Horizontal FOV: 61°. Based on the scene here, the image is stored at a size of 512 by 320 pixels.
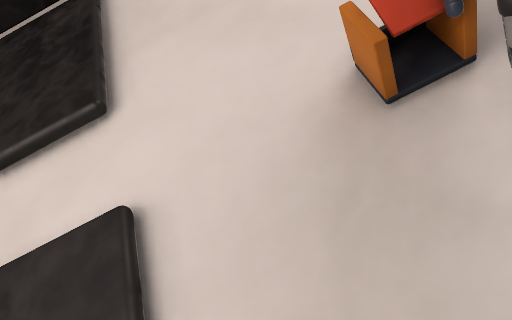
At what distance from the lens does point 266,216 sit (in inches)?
15.02

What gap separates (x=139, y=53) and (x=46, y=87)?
141 millimetres

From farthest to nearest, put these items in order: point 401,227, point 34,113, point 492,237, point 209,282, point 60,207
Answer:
1. point 34,113
2. point 60,207
3. point 209,282
4. point 401,227
5. point 492,237

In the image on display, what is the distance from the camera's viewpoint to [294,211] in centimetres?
37.4

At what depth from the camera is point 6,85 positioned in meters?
0.687

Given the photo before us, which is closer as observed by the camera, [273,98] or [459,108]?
[459,108]

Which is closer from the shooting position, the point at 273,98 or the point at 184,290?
the point at 184,290

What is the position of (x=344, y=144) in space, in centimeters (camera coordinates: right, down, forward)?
(8.0, -1.4, 39.7)

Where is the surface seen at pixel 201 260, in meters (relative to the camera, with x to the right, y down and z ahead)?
(-0.047, 0.087, 0.380)

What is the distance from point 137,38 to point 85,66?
9.4 centimetres

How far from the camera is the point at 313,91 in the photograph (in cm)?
45.4

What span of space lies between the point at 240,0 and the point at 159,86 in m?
0.176

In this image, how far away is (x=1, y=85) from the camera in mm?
694

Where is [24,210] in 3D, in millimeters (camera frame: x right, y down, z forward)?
(-274, 60, 519)

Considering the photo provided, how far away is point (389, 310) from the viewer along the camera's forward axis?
29.7cm

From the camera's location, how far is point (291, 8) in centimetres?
56.1

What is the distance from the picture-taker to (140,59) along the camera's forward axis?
2.065 ft

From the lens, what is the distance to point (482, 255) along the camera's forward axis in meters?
0.295

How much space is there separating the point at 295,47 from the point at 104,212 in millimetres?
282

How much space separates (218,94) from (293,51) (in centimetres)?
10.0

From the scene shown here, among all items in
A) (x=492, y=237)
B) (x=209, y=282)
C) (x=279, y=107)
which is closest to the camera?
(x=492, y=237)

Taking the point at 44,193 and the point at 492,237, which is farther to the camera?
the point at 44,193

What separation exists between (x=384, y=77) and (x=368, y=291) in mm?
181
